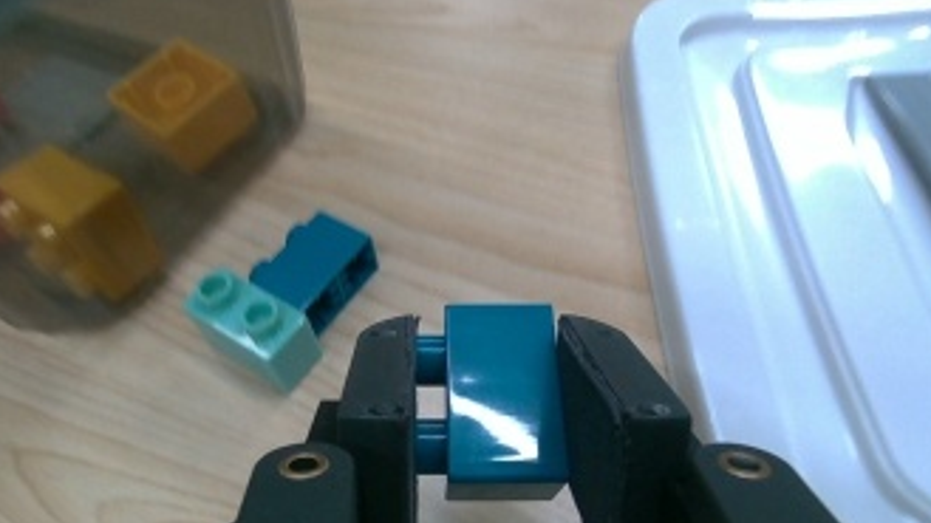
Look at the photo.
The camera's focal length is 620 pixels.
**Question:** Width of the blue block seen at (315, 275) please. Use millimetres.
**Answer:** 24 mm

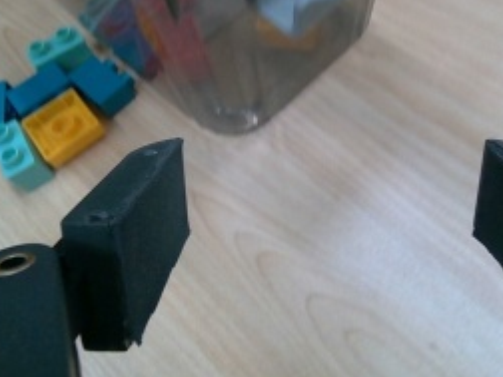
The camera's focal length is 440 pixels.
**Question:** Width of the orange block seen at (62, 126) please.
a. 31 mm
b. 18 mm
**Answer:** a

